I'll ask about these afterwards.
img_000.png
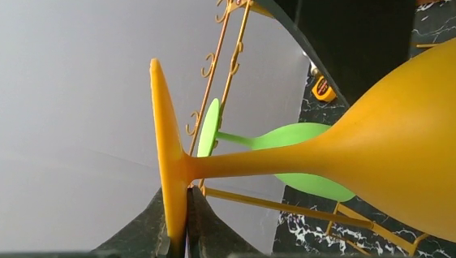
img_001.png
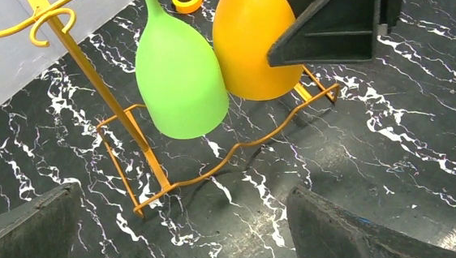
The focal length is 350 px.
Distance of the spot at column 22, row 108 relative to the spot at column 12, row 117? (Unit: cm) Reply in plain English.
The 3D distance between the spot at column 12, row 117 and the spot at column 22, row 108 comes to 2.5 cm.

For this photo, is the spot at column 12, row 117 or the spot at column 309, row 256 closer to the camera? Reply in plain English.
Of the spot at column 12, row 117 and the spot at column 309, row 256, the lower depth value goes to the spot at column 309, row 256.

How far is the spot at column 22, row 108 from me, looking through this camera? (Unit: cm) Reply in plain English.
Relative to the camera, the spot at column 22, row 108 sits at a depth of 61.0 cm.

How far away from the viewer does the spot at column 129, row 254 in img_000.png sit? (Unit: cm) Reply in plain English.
The distance from the camera to the spot at column 129, row 254 in img_000.png is 7.3 cm.

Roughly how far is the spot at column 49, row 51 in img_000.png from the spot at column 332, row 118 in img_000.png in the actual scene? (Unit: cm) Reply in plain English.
The real-world distance between the spot at column 49, row 51 in img_000.png and the spot at column 332, row 118 in img_000.png is approximately 57.4 cm.

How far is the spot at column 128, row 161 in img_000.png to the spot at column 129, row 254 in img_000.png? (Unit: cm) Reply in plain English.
The Euclidean distance from the spot at column 128, row 161 in img_000.png to the spot at column 129, row 254 in img_000.png measures 65.0 cm.

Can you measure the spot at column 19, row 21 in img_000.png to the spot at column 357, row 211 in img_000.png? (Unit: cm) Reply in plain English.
The distance separating the spot at column 19, row 21 in img_000.png and the spot at column 357, row 211 in img_000.png is roughly 70.2 cm.

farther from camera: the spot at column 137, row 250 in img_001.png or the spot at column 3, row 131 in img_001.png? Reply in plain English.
Given the spot at column 137, row 250 in img_001.png and the spot at column 3, row 131 in img_001.png, the farther one from the lens is the spot at column 3, row 131 in img_001.png.

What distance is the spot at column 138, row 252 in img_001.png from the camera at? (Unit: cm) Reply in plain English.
The distance from the camera to the spot at column 138, row 252 in img_001.png is 47.6 cm.

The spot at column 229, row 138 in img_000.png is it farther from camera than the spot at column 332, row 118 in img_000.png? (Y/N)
N

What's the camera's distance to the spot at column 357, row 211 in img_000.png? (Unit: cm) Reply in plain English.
Looking through the camera, the spot at column 357, row 211 in img_000.png is about 62.1 cm away.

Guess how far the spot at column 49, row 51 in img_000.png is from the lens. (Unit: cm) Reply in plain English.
Along the camera's viewing axis, the spot at column 49, row 51 in img_000.png is 64.7 cm out.

